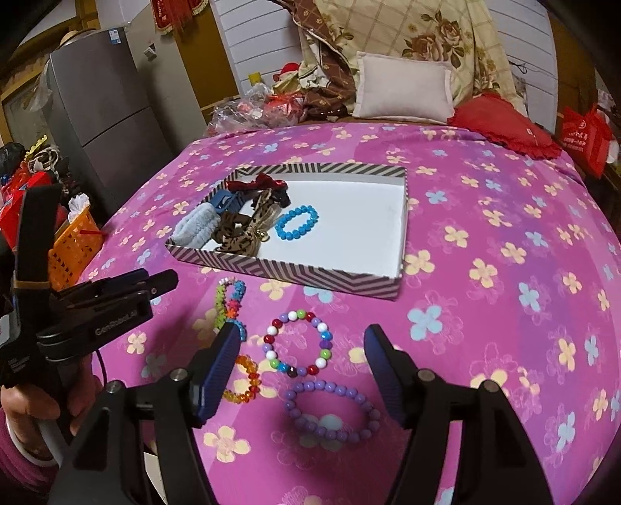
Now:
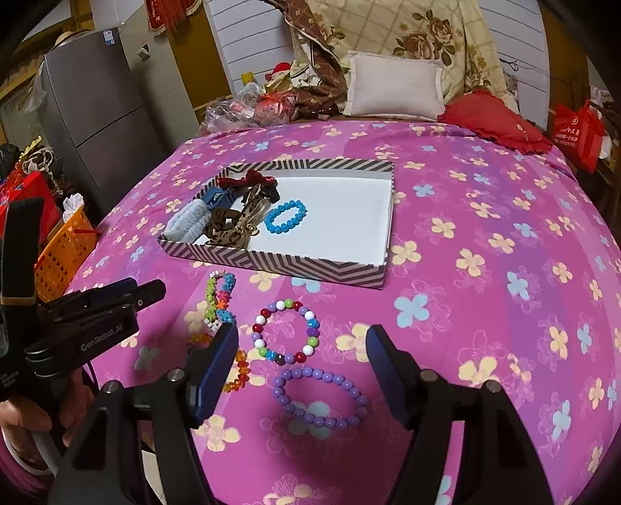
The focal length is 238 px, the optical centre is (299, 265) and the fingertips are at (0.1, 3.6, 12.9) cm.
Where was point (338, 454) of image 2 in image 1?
[349, 466]
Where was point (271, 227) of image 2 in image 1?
[282, 233]
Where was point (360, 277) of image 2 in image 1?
[374, 288]
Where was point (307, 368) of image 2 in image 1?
[320, 381]
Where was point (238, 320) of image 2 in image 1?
[248, 330]
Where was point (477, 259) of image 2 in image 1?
[489, 269]
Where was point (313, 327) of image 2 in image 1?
[326, 339]
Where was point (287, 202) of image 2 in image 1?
[298, 208]
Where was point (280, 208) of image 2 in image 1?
[291, 213]
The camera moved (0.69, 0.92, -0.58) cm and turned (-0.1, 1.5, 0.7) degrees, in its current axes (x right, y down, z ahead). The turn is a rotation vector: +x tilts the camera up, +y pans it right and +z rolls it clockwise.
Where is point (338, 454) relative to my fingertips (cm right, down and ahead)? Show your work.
In image 1: (349, 466)
Lens distortion: too large to triangulate
Depth by eye ≈ 13.8 cm
Right of the camera ≈ 3.0 cm
Down from the camera ≈ 14.4 cm
From the fingertips = (right, down, depth) - fingertips = (3.0, 14.4, 13.8) - (0.1, 3.6, 12.9) = (2.9, 10.8, 0.9) cm
Would closing now pinch that exact spot? no
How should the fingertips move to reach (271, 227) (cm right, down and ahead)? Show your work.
In image 1: (282, 233)
Lens distortion: small
Without the rotation = (282, 233) rotated by (0.1, -1.5, -0.7) degrees = (275, 233)
Disparity in y = 233 - 227 = 6 px, too small to triangulate
Depth by eye ≈ 32.2 cm
Right of the camera ≈ -3.8 cm
Down from the camera ≈ -5.3 cm
From the fingertips = (right, down, depth) - fingertips = (-3.8, -5.3, 32.2) - (0.1, 3.6, 12.9) = (-3.9, -8.9, 19.3) cm
Would closing now pinch that exact spot? no
